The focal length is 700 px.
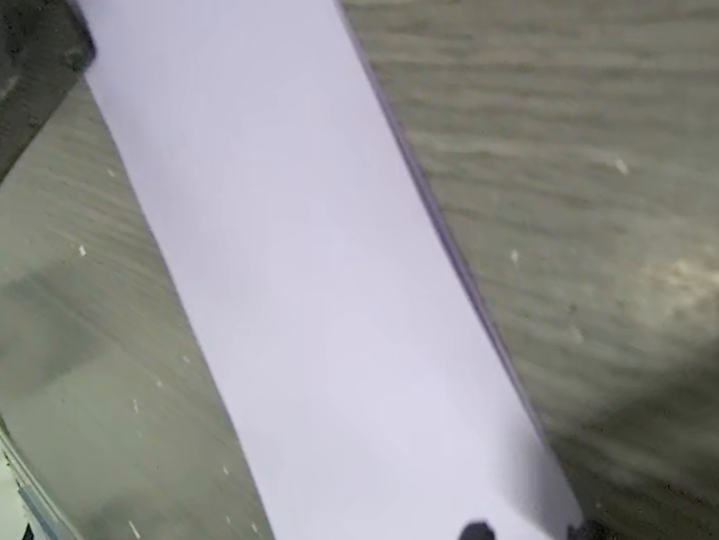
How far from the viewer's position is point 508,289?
87 millimetres

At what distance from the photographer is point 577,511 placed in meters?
0.094

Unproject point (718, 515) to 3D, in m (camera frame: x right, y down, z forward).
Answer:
(0.039, 0.025, 0.074)

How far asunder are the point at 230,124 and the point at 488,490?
0.069m

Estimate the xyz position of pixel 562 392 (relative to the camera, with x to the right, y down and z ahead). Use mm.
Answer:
(25, 14, 87)

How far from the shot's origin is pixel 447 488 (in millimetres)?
120

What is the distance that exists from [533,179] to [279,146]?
50 mm

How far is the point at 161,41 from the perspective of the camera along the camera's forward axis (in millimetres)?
129

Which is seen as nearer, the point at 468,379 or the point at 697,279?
the point at 697,279

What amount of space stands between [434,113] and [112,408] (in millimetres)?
250

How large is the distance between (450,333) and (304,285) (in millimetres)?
35

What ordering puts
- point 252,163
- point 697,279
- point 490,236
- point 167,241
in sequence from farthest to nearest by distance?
point 167,241 > point 252,163 > point 490,236 > point 697,279

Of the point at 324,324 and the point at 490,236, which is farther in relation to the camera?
the point at 324,324

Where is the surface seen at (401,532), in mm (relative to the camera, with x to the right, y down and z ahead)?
(9, 45, 141)

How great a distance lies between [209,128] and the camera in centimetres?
13.0

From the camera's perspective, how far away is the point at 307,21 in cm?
9.5

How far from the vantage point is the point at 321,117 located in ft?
0.334

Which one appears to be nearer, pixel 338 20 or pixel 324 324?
pixel 338 20

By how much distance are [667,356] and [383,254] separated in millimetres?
46

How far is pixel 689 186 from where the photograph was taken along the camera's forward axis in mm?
59

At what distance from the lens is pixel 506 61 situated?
0.071 metres

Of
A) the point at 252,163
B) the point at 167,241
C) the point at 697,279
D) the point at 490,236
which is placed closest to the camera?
the point at 697,279
